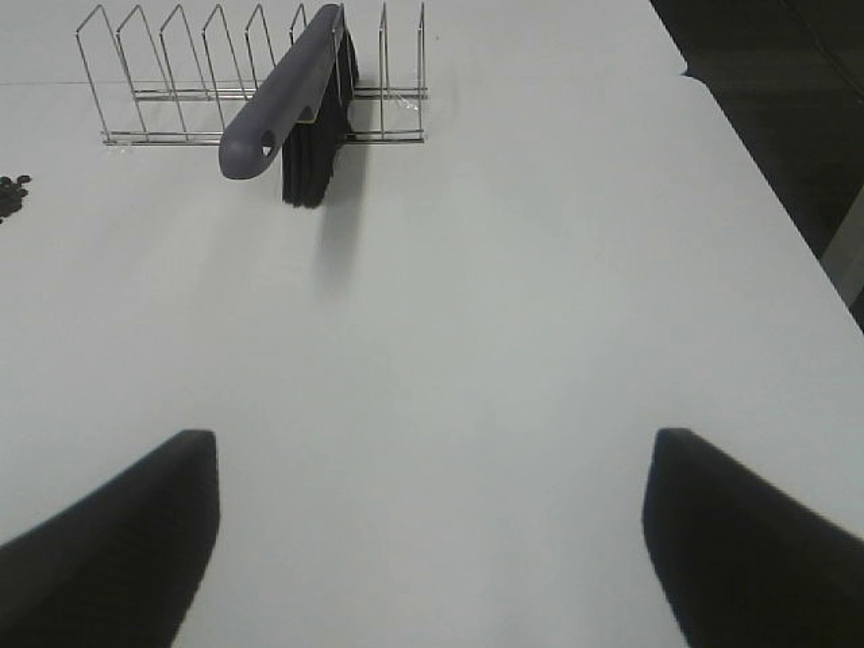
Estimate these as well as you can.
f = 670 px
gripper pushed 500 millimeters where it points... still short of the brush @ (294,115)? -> No.
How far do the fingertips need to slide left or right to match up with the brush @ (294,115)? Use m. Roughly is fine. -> 0.08 meters to the left.
